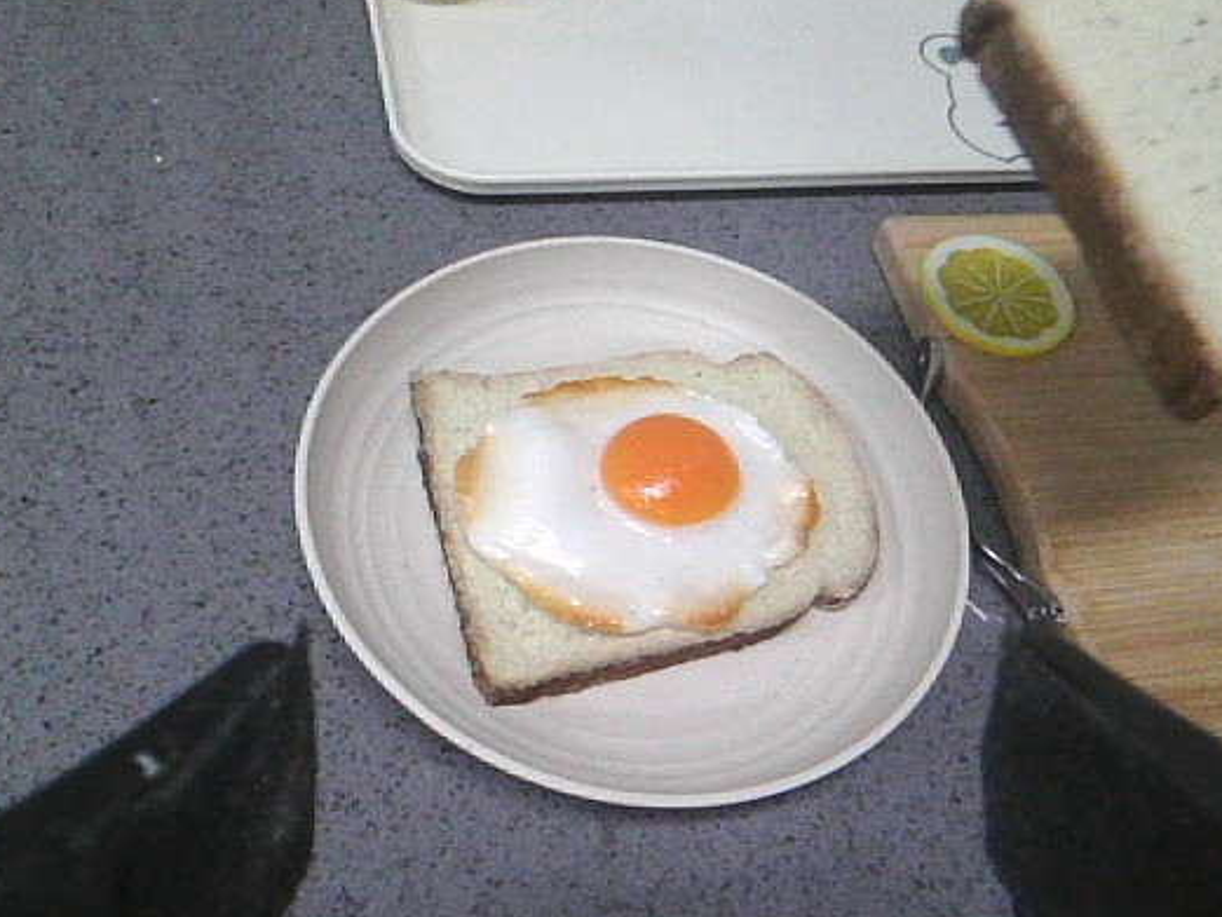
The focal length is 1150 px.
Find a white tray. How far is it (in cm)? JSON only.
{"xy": [632, 59], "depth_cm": 50.1}
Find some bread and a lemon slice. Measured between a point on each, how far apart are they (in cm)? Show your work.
Bread: pixel (528, 655), depth ≈ 30.5 cm
Lemon slice: pixel (998, 294), depth ≈ 42.9 cm
Difference in the image plane ≈ 19.7 cm
Depth difference = 42.9 − 30.5 = 12.4 cm
Straight-line distance = √(difference in the image plane² + depth difference²) = √(19.7² + 12.4²) = 23.3 cm
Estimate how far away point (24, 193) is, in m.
0.393
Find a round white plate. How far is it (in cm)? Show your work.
Pixel: (756, 721)
Edge pixels: (304, 432), (960, 611)
Span in the image = √((960 − 304)² + (611 − 432)²) = 680 px
Physical span ≈ 19.4 cm
Depth = focal length × physical span / span in the image = 1150 × 19.4 / 680 = 32.8 cm
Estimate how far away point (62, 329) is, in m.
0.361
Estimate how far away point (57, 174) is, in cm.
40.1
